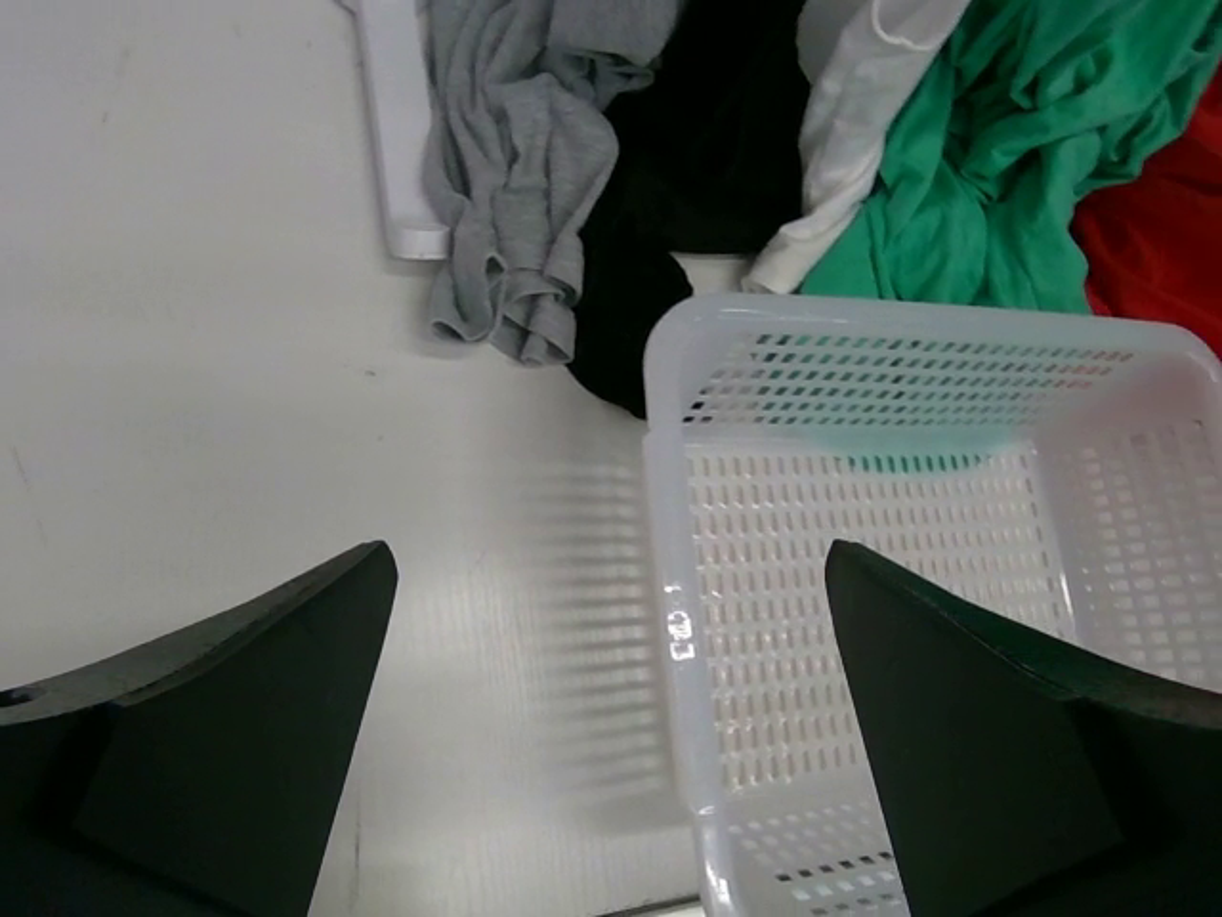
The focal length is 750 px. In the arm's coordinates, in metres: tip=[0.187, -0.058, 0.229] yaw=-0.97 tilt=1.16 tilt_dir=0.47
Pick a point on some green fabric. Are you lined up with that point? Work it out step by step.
Green fabric: at (1045, 104)
Spot straight below the gripper: (477, 620)
Gap right in the image ≈ 0.288 m
Gap up in the image ≈ 0.280 m
Image right, in the arm's axes = (cos(yaw), sin(yaw)) = (cos(-0.97), sin(-0.97)) = (0.565, -0.825)
Image up, in the arm's axes = (-sin(yaw), cos(yaw)) = (0.825, 0.565)
Move = gap right × image right + gap up × image up = 0.288 × (0.565, -0.825) + 0.280 × (0.825, 0.565) = (0.394, -0.079) m
Target = tip + move = (0.187, -0.058) + (0.394, -0.079) = (0.581, -0.137) m
Distance to move = √(0.394² + (-0.079)²) = 0.402 m
Lined up (within 0.02 m)? 0.402 ≥ 0.02, so no
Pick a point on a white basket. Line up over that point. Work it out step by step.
White basket: at (1024, 457)
Spot straight below the gripper: (477, 620)
Gap right in the image ≈ 0.348 m
Gap up in the image ≈ 0.110 m
Image right, in the arm's axes = (cos(yaw), sin(yaw)) = (cos(-0.97), sin(-0.97)) = (0.565, -0.825)
Image up, in the arm's axes = (-sin(yaw), cos(yaw)) = (0.825, 0.565)
Move = gap right × image right + gap up × image up = 0.348 × (0.565, -0.825) + 0.110 × (0.825, 0.565) = (0.287, -0.225) m
Target = tip + move = (0.187, -0.058) + (0.287, -0.225) = (0.474, -0.283) m
Distance to move = √(0.287² + (-0.225)²) = 0.365 m
Lined up before moving (within 0.02 m)? 0.365 ≥ 0.02, so no
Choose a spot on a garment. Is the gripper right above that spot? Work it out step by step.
Garment: at (884, 48)
Spot straight below the gripper: (477, 620)
Gap right in the image ≈ 0.135 m
Gap up in the image ≈ 0.222 m
Image right, in the arm's axes = (cos(yaw), sin(yaw)) = (cos(-0.97), sin(-0.97)) = (0.565, -0.825)
Image up, in the arm's axes = (-sin(yaw), cos(yaw)) = (0.825, 0.565)
Move = gap right × image right + gap up × image up = 0.135 × (0.565, -0.825) + 0.222 × (0.825, 0.565) = (0.259, 0.014) m
Target = tip + move = (0.187, -0.058) + (0.259, 0.014) = (0.446, -0.044) m
Distance to move = √(0.259² + 0.014²) = 0.259 m
Lined up (within 0.02 m)? 0.259 ≥ 0.02, so no
